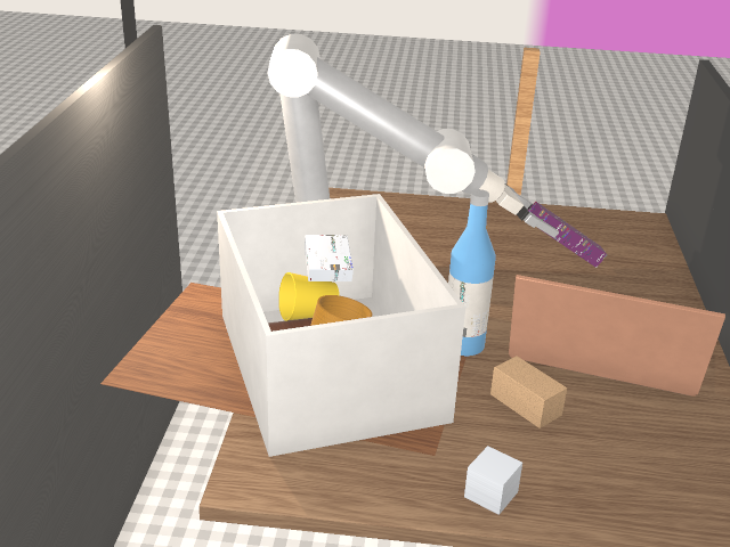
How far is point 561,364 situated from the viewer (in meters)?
1.571

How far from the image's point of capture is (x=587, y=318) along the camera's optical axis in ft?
4.820

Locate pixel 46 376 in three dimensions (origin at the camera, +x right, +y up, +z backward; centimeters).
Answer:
(-55.9, -18.1, -157.9)

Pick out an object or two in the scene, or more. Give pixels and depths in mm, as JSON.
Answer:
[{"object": "block", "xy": [493, 480], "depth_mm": 1251}, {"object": "box", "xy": [327, 258], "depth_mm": 1536}]

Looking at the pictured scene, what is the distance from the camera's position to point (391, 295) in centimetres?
163.5

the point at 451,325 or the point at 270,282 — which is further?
the point at 270,282

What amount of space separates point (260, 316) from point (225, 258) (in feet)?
0.943

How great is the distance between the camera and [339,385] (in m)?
1.330

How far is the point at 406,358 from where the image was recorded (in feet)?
4.410

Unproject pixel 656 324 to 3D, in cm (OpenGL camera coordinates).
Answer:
(46.2, -8.1, -142.9)

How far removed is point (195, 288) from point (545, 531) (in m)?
0.845

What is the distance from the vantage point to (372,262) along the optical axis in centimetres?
171.7

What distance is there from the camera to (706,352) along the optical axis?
143.9 cm

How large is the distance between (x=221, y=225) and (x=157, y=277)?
69.8 cm

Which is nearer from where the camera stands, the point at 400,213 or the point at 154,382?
the point at 154,382

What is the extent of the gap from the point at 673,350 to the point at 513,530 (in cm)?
43.0

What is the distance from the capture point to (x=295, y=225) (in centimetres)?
162.5
